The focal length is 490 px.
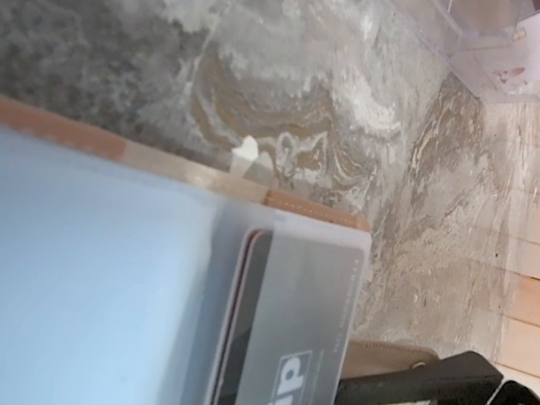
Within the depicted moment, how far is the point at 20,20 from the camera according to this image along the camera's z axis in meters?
0.08

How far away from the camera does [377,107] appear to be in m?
0.17

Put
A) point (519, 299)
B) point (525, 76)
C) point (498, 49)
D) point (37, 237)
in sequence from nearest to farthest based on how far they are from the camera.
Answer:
point (37, 237) → point (498, 49) → point (525, 76) → point (519, 299)

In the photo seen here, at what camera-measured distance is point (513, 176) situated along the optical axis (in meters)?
0.40

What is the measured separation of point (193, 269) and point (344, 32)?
0.260 ft

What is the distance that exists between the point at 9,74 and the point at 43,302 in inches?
1.16

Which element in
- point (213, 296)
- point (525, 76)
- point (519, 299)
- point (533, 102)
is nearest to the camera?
point (213, 296)

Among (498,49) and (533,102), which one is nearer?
(498,49)

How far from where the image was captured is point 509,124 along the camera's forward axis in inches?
13.74

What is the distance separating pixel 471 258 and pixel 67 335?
0.991 ft

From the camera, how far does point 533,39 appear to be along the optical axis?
0.20m

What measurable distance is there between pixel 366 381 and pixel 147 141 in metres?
0.11

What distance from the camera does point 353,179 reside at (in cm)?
16.3

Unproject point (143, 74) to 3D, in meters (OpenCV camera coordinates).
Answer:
(-0.020, -0.020, 0.095)

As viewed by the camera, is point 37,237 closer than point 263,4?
Yes

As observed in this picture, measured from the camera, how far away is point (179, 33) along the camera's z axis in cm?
10.0

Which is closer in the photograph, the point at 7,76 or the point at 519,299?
the point at 7,76

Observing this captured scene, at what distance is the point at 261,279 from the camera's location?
11.4 centimetres

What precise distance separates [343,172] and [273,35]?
0.05 metres

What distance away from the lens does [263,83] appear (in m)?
0.12

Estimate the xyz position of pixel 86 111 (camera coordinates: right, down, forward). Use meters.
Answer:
(-0.027, -0.013, 0.088)

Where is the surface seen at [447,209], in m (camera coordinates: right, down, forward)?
(0.098, 0.004, 0.259)
